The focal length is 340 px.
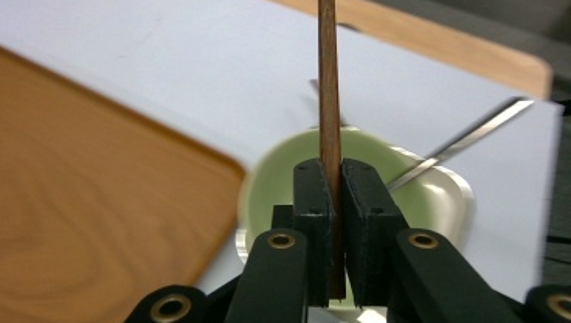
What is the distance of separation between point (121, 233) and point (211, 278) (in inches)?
3.12

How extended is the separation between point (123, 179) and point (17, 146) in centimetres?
10.4

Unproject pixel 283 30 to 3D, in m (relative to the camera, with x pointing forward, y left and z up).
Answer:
(0.394, 0.002, 0.152)

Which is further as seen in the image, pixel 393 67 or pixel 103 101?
pixel 393 67

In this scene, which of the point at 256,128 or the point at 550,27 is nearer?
the point at 256,128

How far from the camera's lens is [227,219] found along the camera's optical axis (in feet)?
0.880

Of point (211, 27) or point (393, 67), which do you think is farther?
point (211, 27)

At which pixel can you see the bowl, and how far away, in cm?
(275, 184), 23.9 cm

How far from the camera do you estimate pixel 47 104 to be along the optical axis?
0.329m

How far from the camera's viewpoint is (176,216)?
0.270m

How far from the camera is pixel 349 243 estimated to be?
0.284 ft

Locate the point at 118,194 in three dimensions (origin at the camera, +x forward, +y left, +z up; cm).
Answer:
(28.0, 13.6, -2.7)

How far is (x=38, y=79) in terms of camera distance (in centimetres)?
34.5

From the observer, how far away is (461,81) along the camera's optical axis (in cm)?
35.4

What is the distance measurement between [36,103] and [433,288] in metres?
0.387

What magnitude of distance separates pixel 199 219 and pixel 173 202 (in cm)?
2.7

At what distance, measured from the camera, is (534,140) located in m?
0.315

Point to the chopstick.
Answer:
(328, 73)

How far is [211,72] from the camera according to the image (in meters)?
0.358
